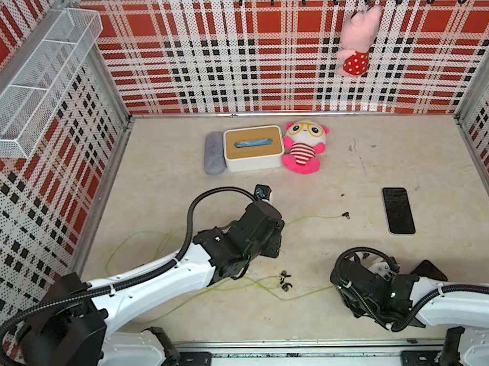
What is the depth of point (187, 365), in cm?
75.1
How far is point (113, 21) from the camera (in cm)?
99.7
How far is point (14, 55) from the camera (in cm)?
76.3
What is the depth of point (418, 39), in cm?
106.5
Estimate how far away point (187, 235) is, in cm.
58.0
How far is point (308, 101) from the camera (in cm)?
127.6
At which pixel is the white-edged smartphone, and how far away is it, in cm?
(392, 196), 99.4 cm
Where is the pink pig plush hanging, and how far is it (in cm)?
(359, 29), 92.7 cm
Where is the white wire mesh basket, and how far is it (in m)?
(13, 130), 0.693 m
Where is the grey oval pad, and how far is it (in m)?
(215, 163), 1.070 m
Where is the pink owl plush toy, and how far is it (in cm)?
(305, 140), 108.1 cm
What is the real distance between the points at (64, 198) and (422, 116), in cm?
113.9
